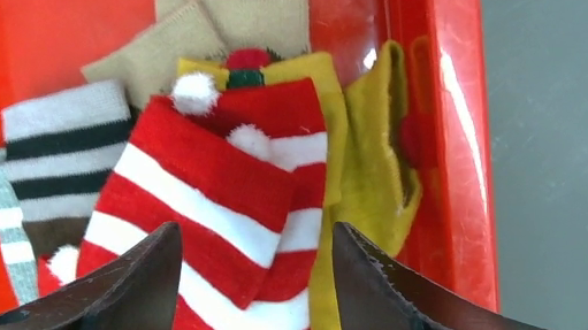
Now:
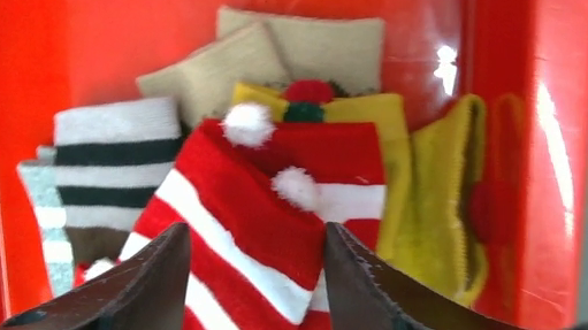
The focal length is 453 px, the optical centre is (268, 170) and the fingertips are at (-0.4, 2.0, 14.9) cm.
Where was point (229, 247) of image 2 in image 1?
[196, 207]
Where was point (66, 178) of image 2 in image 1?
[19, 172]
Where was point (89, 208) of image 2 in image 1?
[46, 200]
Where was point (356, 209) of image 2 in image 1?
[304, 157]
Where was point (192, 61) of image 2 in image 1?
[135, 44]
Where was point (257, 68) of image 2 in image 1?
[196, 44]
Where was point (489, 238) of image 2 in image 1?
[420, 163]
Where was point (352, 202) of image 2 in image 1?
[300, 151]
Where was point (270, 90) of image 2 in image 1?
[212, 62]
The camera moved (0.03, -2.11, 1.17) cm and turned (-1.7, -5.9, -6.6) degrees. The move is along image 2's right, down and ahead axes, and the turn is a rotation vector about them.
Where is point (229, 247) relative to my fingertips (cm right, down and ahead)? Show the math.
Match in image 1: (196, 207)
Lens distortion: small
With the camera's turn undone = (196, 207) rotated by (1.7, 5.9, 6.6) degrees = (240, 187)
Shift in y = 187 - 247 = -60 px
Pixels from centre = 187 - 170 = 17 px
Depth = (focal length * move down - pixels from centre * move ahead) / shift = (453 * (-2.11) - 17 * 1.17) / (-60) = (-955.83 - 19.89) / (-60) = -975.72 / (-60) = 16.3 cm
Right of the camera = (x - centre x) * depth / focal length = (229 - 268) * 16.3 / 453 = -1.4 cm
Down from the camera = (y - centre y) * depth / focal length = (247 - 170) * 16.3 / 453 = 2.8 cm
Offset = (right, down, depth) - fingertips = (-1.4, 2.8, 16.3) - (-0.4, 2.0, 14.9) = (-1.0, 0.8, 1.4) cm
Would closing now pinch that exact spot? maybe
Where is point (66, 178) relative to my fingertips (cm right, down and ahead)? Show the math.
Match in image 1: (19, 172)
Lens distortion: small
With the camera's turn undone = (19, 172) rotated by (1.7, 5.9, 6.6) degrees = (78, 134)
Shift in y = 134 - 178 = -44 px
Pixels from centre = 134 - 170 = -36 px
Depth = (focal length * move down - pixels from centre * move ahead) / shift = (453 * (-2.11) - (-36) * 1.17) / (-44) = (-955.83 - (-42.12)) / (-44) = -913.71 / (-44) = 20.8 cm
Right of the camera = (x - centre x) * depth / focal length = (66 - 268) * 20.8 / 453 = -9.3 cm
Down from the camera = (y - centre y) * depth / focal length = (178 - 170) * 20.8 / 453 = 0.4 cm
Offset = (right, down, depth) - fingertips = (-9.3, 0.4, 20.8) - (-0.4, 2.0, 14.9) = (-8.9, -1.6, 5.9) cm
Would closing now pinch that exact spot? no
